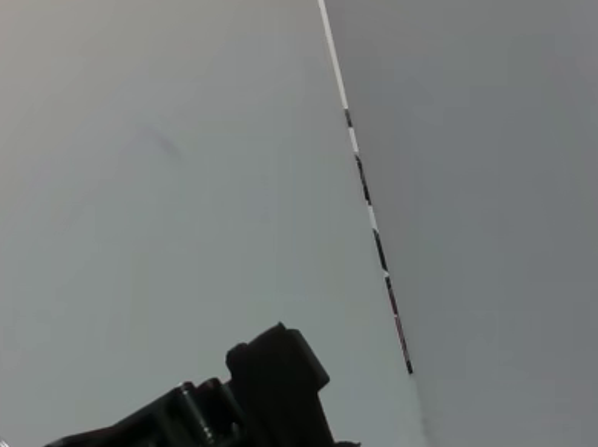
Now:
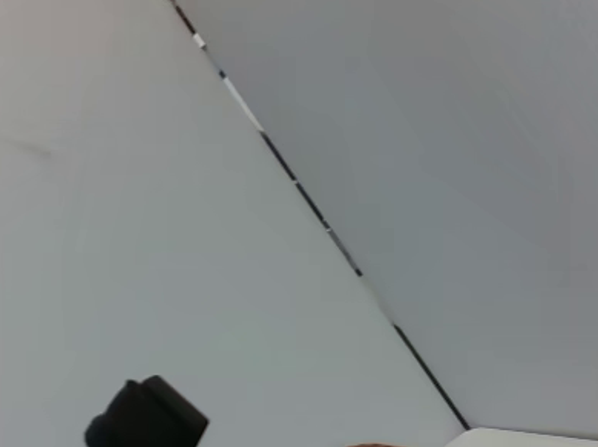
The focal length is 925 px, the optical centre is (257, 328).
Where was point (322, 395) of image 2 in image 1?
out of view
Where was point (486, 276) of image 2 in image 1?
[523, 405]
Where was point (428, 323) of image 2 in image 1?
[449, 432]
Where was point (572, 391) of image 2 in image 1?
out of view
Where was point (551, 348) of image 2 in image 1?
out of view
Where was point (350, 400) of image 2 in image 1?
out of view
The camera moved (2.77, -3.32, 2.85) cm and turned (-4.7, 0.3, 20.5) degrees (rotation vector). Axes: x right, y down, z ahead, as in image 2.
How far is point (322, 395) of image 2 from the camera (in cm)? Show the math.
Match in image 1: out of view, so can't triangulate
Estimated depth: about 82.4 cm
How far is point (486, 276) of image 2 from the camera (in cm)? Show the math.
Match in image 1: (523, 405)
Lens distortion: small
Without the rotation = (523, 405) rotated by (4.7, -0.3, -20.5) degrees = (515, 234)
Shift in y = 234 - 276 = -42 px
Pixels from centre = 234 - 328 = -94 px
Depth = (focal length * move down - pixels from centre * move ahead) / shift = (925 * (-3.32) - (-94) * 2.85) / (-42) = (-3071 - (-267.9)) / (-42) = -2803.1 / (-42) = 66.7 cm
